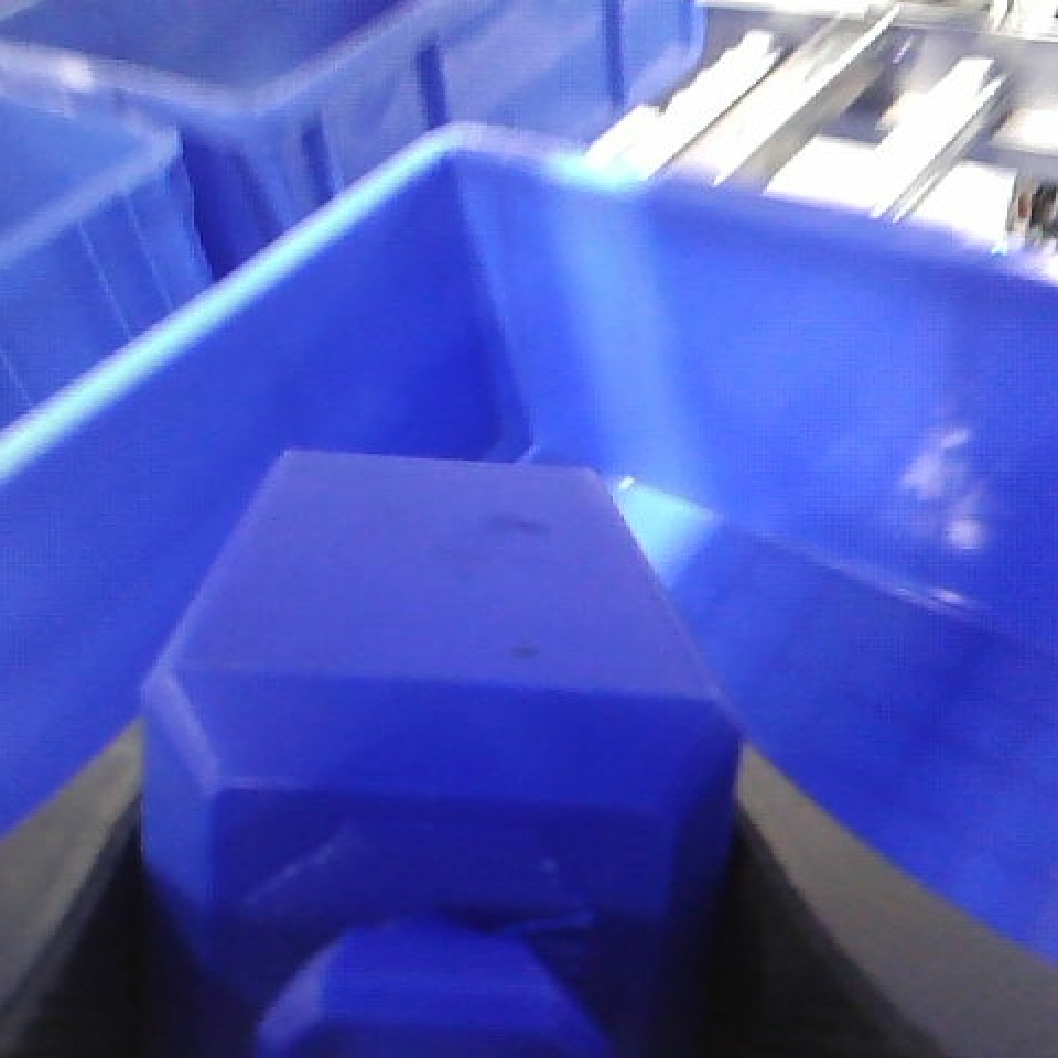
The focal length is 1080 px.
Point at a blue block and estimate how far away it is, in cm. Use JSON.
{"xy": [430, 693], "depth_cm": 8.5}
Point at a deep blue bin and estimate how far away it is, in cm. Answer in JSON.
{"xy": [867, 417], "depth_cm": 41.9}
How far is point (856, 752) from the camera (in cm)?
42.6
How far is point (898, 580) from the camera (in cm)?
46.2
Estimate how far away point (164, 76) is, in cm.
87.5
